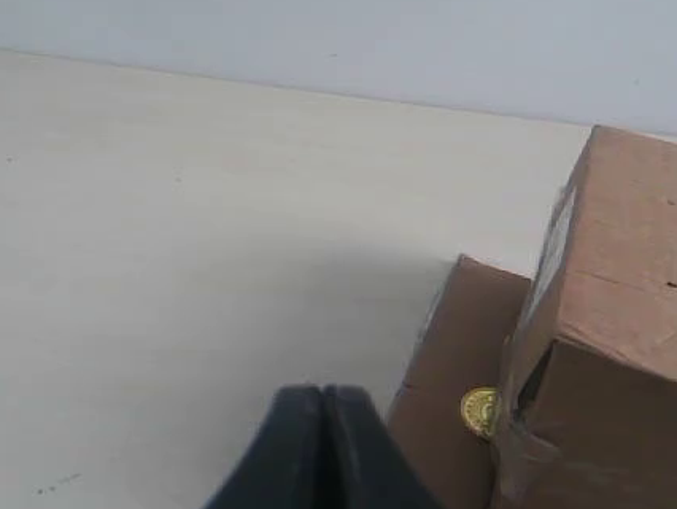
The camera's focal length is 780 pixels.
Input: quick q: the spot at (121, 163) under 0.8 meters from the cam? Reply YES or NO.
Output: YES.
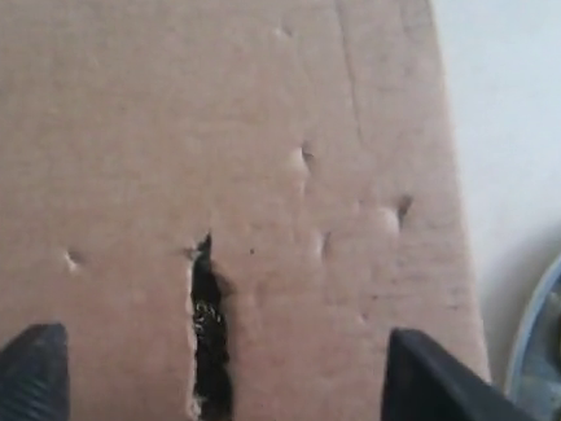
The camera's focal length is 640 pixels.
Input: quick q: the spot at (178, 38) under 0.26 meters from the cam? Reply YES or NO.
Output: YES.
